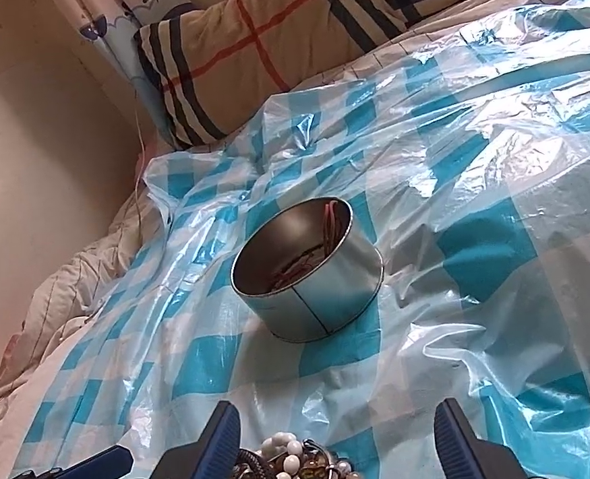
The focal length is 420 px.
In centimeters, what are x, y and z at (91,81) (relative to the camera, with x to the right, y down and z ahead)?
(-71.0, -57.4, 125.3)

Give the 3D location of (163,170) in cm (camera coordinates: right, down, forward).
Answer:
(-28.1, -15.3, 85.5)

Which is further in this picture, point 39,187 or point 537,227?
point 39,187

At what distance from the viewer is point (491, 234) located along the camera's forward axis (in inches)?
7.82

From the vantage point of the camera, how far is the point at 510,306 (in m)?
0.17

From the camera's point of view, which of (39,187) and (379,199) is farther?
(39,187)

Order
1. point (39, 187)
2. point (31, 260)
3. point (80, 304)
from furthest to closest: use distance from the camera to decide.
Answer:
point (39, 187) > point (31, 260) > point (80, 304)

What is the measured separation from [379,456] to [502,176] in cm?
17.8

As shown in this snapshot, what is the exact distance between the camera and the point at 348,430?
19.2 cm

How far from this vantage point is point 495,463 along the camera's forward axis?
0.249 ft

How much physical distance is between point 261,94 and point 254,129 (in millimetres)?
201

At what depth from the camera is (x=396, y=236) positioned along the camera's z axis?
0.943 feet

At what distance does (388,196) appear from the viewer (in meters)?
0.33

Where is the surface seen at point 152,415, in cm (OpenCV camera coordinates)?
(-11.8, 13.6, 29.9)

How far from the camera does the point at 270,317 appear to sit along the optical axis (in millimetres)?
273

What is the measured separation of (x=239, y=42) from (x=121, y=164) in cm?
58.3

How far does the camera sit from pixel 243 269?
1.023 feet

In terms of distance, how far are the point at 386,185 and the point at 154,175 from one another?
2.078 ft

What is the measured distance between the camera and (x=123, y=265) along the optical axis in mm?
791

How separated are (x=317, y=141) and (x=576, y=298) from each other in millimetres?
550

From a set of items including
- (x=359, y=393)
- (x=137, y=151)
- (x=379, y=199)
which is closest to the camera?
(x=359, y=393)

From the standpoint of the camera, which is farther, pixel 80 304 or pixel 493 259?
pixel 80 304

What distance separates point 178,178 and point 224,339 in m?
0.61
